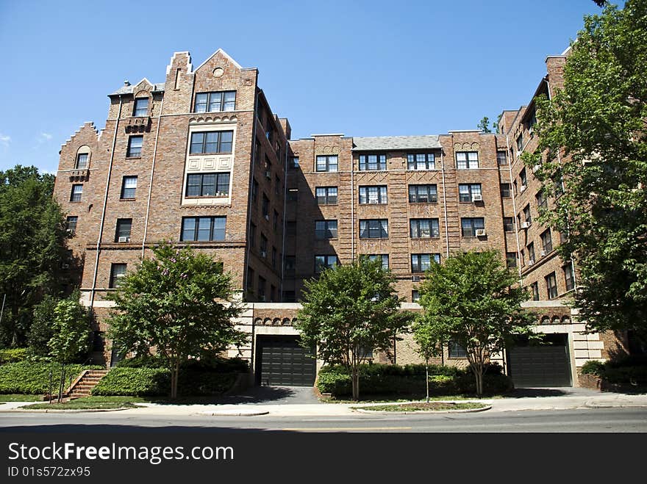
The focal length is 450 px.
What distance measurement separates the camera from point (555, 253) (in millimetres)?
30859

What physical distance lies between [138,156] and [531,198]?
101 feet

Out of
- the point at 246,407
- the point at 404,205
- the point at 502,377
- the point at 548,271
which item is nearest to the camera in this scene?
the point at 246,407

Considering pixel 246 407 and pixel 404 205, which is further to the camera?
pixel 404 205

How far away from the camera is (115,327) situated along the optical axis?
2236 centimetres

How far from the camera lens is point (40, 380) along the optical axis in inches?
1020

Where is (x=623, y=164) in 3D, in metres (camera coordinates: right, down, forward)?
(13.41, -3.48, 20.20)

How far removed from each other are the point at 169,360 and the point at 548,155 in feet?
74.6

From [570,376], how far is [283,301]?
21984 mm

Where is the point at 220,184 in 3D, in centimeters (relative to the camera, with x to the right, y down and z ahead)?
(-730, -408, 3222)

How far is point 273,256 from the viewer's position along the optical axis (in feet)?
124

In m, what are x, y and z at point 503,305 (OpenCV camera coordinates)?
(8.79, 3.11, 22.03)

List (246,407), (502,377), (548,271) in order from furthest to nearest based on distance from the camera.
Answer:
(548,271), (502,377), (246,407)

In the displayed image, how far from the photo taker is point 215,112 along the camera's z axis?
112 feet

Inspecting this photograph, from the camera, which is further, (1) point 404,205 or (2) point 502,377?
(1) point 404,205

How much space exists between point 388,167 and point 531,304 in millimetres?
18657

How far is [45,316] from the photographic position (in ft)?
95.8

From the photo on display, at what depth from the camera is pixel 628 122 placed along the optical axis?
1941 cm

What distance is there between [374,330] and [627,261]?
11.2m

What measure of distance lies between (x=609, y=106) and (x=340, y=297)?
14696 millimetres

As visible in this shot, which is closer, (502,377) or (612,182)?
(612,182)

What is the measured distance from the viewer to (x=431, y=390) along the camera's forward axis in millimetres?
24438

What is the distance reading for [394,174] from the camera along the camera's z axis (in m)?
41.8
